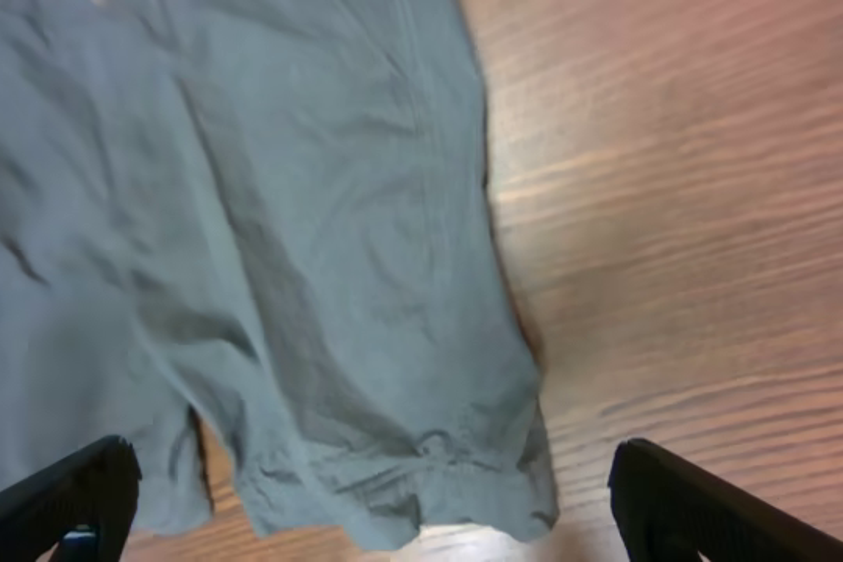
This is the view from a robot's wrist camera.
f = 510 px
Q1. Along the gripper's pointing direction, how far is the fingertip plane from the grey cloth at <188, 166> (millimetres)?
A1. 329 millimetres along the approach axis.

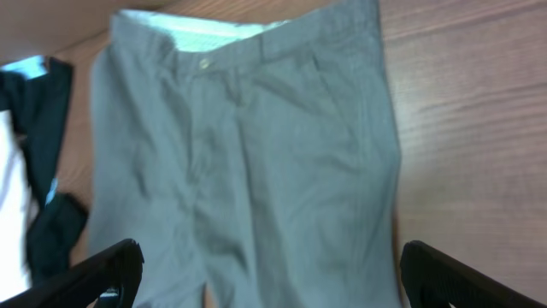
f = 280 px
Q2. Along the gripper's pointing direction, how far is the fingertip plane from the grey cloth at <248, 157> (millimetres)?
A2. 300 millimetres along the approach axis.

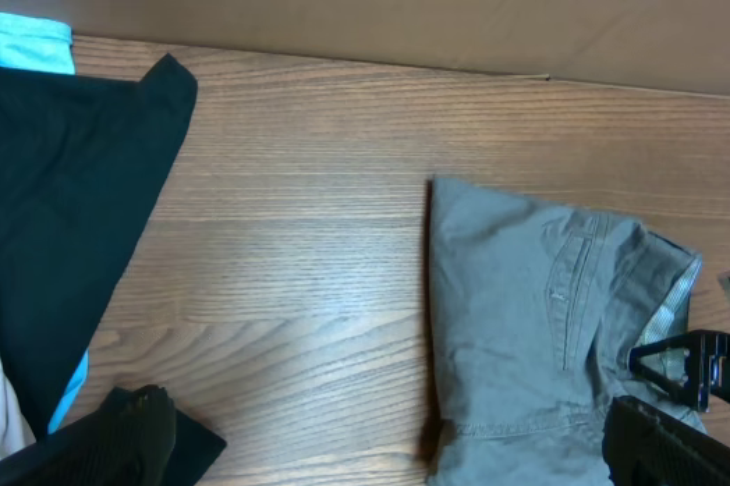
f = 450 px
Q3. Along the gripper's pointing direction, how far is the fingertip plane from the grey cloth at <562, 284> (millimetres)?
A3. 321 millimetres along the approach axis.

